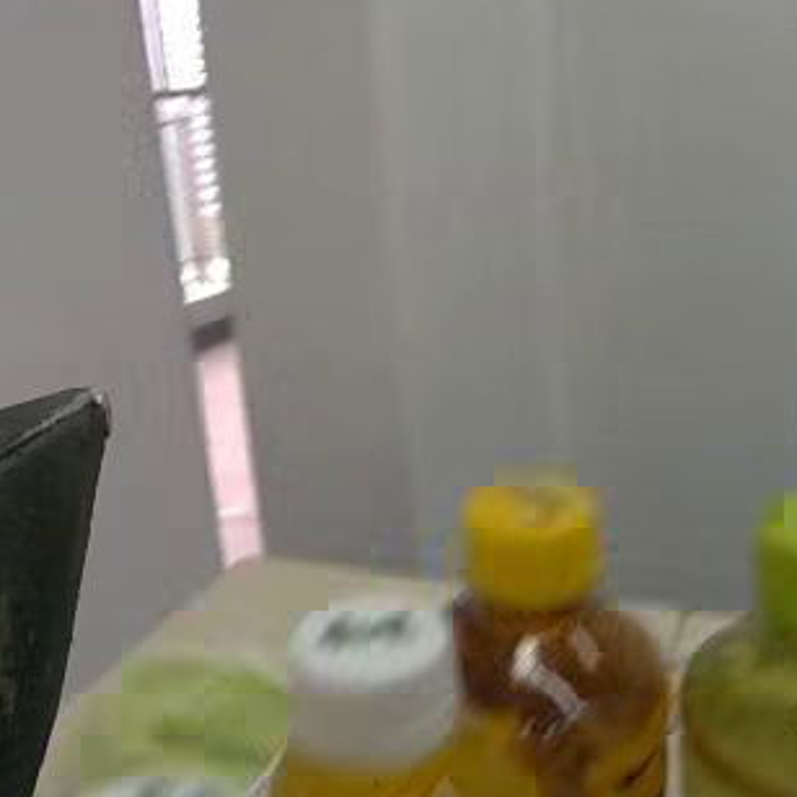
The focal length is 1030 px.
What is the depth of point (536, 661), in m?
0.212
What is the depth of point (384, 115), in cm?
89.9
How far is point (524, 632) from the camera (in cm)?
21.2
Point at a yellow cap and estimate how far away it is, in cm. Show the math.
Location: (534, 526)
Endpoints: (468, 546), (599, 540)
Span in the image = √((599 − 468)² + (546 − 540)²) = 131 px
True span ≈ 2.7 cm
Distance = focal length × true span ÷ span in the image = 1030 × 2.7 ÷ 131 = 21.2 cm
